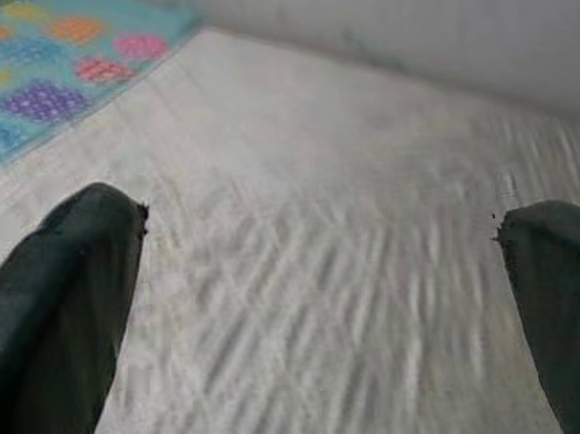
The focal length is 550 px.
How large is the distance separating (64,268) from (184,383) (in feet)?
1.720

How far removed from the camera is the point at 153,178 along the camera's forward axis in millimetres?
837

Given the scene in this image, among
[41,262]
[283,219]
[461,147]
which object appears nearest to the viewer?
[41,262]

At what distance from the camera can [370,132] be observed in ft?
3.554

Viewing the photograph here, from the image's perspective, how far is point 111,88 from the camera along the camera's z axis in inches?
41.55

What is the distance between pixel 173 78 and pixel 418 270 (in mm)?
665

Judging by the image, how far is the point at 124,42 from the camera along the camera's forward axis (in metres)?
1.231

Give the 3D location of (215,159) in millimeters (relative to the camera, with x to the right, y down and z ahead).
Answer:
(-124, -95, 908)

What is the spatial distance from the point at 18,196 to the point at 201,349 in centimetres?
36.5

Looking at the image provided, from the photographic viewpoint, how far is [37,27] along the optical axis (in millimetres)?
1218

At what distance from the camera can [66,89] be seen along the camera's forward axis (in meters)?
1.020

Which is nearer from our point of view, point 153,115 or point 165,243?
point 165,243

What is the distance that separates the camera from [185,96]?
3.548 feet

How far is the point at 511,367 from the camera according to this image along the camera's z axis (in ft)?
2.155

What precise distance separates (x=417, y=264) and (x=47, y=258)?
2.427 ft

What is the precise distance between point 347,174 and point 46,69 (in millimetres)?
632

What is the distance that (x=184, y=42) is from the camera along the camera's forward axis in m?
1.302

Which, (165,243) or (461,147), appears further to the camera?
(461,147)

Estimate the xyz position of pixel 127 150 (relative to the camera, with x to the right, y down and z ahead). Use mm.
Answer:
(-265, -109, 890)

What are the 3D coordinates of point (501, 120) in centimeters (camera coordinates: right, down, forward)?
(46.7, -21.5, 122.7)

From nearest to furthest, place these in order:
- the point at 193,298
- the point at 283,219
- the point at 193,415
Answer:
the point at 193,415, the point at 193,298, the point at 283,219

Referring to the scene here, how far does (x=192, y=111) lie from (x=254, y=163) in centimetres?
20.2
